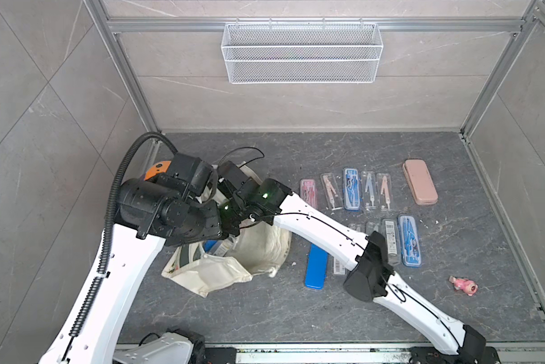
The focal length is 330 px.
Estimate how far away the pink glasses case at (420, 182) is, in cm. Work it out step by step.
Edge pixels: (413, 159), (428, 204)
True size ≈ 16.4 cm
Apparent size = √((428 - 413)² + (204 - 159)²) = 47 px
Distance = focal length × true size / apparent size = 330 × 16.4 / 47 = 115.1 cm
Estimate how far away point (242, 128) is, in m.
1.258
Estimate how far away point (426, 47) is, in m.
1.014
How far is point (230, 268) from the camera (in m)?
0.712
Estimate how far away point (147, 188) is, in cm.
43.4
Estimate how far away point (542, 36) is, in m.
0.911
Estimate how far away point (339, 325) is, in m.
0.809
